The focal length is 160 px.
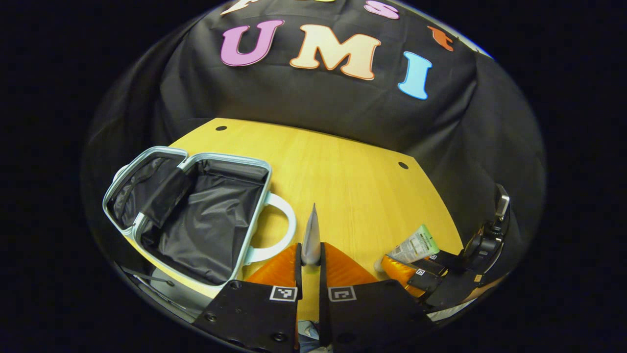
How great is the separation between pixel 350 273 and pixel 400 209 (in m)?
0.402

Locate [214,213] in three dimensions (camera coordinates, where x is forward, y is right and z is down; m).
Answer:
(0.273, -0.205, 0.082)

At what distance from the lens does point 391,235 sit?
33.0 centimetres

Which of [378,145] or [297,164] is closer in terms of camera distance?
[297,164]

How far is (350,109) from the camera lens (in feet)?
1.915

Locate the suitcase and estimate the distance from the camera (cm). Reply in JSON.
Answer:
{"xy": [196, 215], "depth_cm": 25.5}

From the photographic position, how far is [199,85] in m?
0.500

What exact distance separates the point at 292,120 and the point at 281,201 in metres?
0.489

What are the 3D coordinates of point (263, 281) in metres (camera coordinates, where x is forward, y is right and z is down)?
(0.072, -0.030, 0.071)

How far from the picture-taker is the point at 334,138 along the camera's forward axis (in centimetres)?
68.2

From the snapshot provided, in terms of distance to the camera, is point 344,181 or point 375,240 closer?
point 375,240

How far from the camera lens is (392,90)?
0.506m

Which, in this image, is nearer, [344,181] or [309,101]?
[344,181]

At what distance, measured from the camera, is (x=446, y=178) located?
0.696m

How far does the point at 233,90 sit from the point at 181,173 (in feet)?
1.747

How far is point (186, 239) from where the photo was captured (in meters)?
0.206

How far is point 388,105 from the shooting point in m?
0.553

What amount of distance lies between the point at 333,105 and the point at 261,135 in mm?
328
